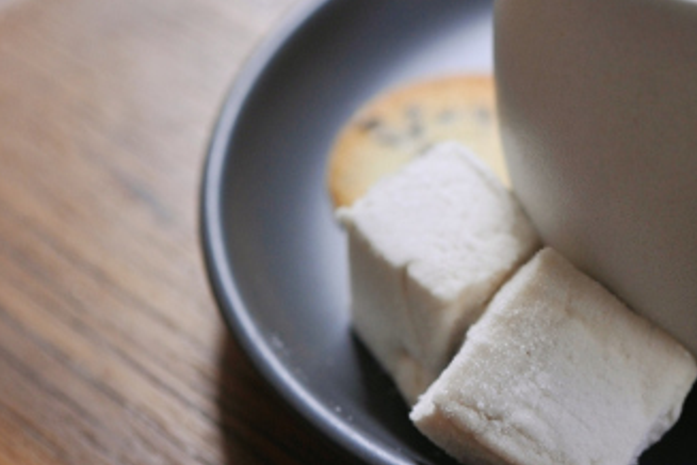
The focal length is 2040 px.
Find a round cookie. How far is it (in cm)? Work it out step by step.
Position in the image: (412, 131)
Opposite edges: (327, 167), (493, 99)
Span in the image = √((493 − 327)² + (167 − 99)²) = 179 px
True span ≈ 3.2 cm
Depth = focal length × true span ÷ span in the image = 2040 × 3.2 ÷ 179 = 36.5 cm
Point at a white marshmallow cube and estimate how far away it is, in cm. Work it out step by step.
Position in the image: (557, 387)
Opposite edges: (420, 429), (683, 348)
Span in the image = √((683 − 420)² + (429 − 348)²) = 275 px
True span ≈ 3.9 cm
Depth = focal length × true span ÷ span in the image = 2040 × 3.9 ÷ 275 = 28.9 cm
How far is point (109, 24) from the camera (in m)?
0.41
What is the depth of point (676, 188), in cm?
28.2
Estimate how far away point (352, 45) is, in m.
0.38
